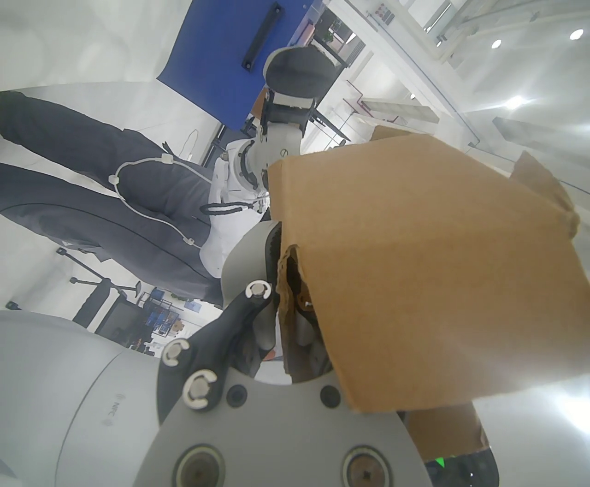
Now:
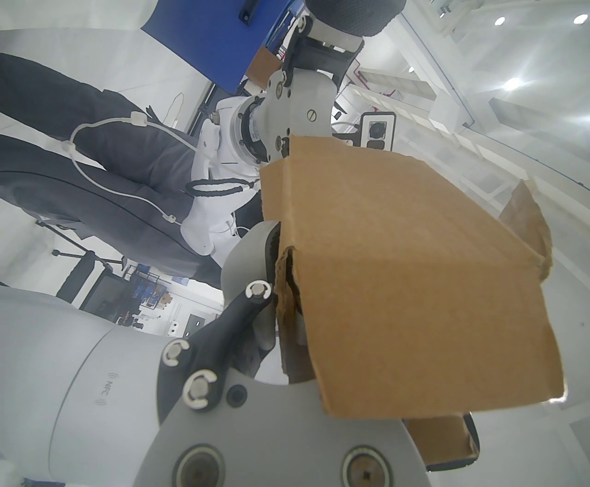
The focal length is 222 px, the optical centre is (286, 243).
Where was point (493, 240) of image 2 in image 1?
moved
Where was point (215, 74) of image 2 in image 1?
[222, 116]
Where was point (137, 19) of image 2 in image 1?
[152, 71]
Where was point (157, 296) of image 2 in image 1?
[169, 324]
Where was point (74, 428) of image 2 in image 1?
[81, 447]
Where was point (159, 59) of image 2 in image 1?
[175, 100]
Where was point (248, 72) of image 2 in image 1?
[253, 110]
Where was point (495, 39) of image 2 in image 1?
[493, 61]
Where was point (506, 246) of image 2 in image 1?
moved
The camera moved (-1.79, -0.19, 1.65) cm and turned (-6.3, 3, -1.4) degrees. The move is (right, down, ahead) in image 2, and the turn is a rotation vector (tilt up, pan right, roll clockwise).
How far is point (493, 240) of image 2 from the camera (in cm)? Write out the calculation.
Same point in image 1: it moved, so can't triangulate
Depth ≈ 8.2 cm
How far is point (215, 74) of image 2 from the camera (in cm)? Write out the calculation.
Same point in image 1: (222, 116)
Lens distortion: too large to triangulate
Depth ≈ 49.0 cm
